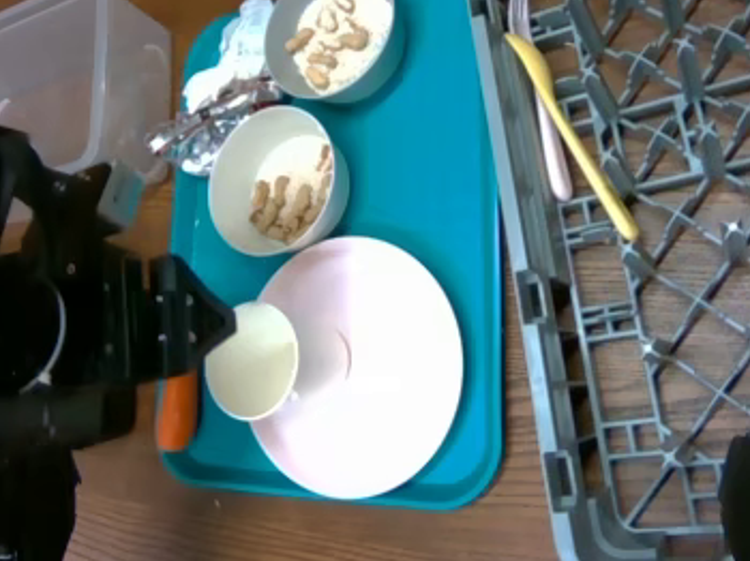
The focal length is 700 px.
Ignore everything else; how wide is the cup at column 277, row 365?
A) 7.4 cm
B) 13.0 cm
A) 7.4 cm
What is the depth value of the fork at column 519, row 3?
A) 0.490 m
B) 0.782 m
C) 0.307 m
A) 0.490 m
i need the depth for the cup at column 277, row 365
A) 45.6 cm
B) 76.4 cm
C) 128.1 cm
A) 45.6 cm
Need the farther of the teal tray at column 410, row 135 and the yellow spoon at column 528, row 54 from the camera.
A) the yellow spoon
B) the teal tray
B) the teal tray
